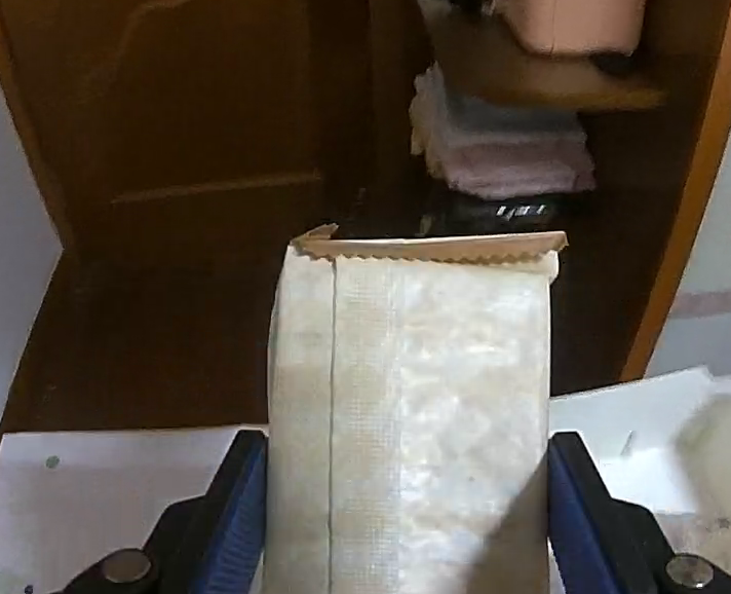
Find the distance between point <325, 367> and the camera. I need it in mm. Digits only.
116
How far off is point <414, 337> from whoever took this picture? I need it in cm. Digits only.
11.7
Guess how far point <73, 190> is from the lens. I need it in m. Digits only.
1.459
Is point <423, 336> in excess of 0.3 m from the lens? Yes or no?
No.
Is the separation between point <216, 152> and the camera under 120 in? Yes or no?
Yes.
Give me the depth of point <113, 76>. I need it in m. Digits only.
1.262
